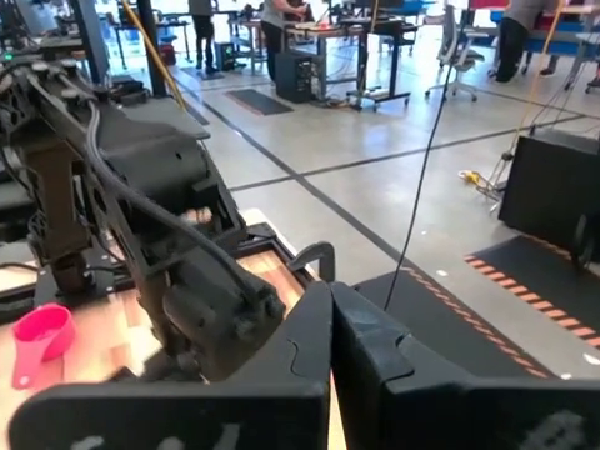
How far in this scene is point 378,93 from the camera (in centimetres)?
485.2

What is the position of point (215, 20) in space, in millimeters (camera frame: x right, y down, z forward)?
(-1193, -2887, 5704)

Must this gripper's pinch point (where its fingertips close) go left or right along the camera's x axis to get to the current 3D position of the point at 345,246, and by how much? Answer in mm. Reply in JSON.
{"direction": "right", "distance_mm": 255}

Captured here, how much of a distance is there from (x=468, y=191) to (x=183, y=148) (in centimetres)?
295.6

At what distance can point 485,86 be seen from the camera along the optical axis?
5297 mm

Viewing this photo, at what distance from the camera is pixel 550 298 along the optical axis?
1917 millimetres

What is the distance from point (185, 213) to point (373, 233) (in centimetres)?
226.3

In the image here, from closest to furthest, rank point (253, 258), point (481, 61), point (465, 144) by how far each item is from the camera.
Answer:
1. point (253, 258)
2. point (465, 144)
3. point (481, 61)

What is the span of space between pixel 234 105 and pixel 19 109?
494.0cm

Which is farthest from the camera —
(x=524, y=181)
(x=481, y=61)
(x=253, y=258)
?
(x=481, y=61)

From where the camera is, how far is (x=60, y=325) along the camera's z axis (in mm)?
613

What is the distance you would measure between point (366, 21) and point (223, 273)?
183.24 inches

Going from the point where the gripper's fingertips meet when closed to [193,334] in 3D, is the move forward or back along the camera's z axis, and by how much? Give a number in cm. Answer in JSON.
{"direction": "forward", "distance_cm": 13.9}

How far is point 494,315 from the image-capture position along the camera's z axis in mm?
1827

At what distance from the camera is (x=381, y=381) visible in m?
0.063

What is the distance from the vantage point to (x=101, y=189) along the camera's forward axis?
0.246 m

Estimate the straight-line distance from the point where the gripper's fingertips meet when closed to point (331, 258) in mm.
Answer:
677

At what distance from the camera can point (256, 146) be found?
3.842 m

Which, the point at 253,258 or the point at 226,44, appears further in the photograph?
the point at 226,44

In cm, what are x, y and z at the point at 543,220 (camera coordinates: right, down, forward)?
(135.6, -2.4, 227.3)

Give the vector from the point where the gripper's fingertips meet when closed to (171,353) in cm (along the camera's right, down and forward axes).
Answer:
(-11.6, 8.8, 22.7)

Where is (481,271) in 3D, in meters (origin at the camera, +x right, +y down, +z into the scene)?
(0.941, 0.243, 2.107)

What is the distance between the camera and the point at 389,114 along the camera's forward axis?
457.5 cm

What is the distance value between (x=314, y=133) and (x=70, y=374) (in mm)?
3742

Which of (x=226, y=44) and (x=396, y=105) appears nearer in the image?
(x=396, y=105)

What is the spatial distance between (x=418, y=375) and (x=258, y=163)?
3492 millimetres
